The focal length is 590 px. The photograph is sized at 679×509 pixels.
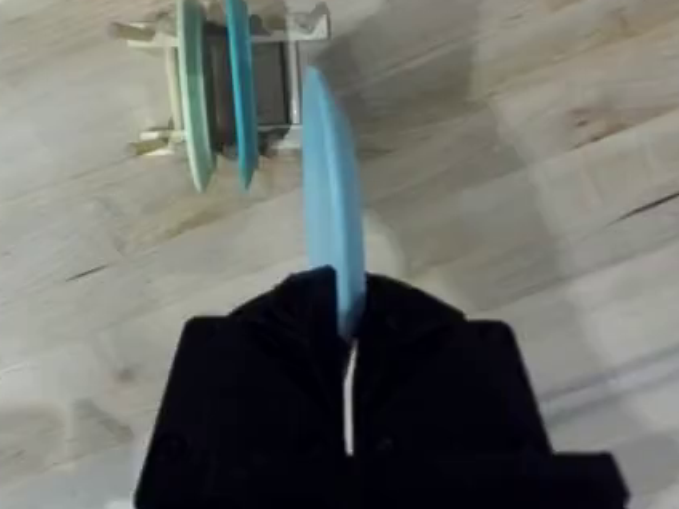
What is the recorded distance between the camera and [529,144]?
398 millimetres

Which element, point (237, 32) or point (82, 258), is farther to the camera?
point (82, 258)

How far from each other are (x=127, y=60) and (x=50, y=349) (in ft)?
0.728

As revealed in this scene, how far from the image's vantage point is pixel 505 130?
395 mm

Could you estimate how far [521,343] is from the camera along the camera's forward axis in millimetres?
441

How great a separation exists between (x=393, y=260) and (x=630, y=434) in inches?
9.37

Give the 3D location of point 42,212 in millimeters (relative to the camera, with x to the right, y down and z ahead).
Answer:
(-209, -30, 412)

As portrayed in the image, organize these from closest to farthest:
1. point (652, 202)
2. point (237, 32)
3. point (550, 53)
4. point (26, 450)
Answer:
point (237, 32) → point (550, 53) → point (652, 202) → point (26, 450)

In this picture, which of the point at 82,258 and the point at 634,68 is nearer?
the point at 634,68

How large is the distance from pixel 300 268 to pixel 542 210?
176 millimetres

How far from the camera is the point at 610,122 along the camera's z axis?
1.292 feet

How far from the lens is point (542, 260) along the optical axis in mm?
421

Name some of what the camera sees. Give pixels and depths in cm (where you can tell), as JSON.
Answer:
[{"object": "cream plate", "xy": [191, 87], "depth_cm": 28.2}, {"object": "turquoise plate", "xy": [237, 74], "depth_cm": 28.1}, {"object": "rack", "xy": [287, 100], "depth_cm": 38.6}, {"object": "light blue plate", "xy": [333, 204]}]

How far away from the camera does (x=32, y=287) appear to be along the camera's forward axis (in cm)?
42.7

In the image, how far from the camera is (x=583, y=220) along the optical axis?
1.355ft

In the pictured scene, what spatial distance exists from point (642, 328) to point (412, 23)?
10.99 inches

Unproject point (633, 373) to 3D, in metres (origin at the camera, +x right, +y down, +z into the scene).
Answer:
(0.224, 0.091, 0.447)

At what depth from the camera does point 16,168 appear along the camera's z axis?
1.322ft
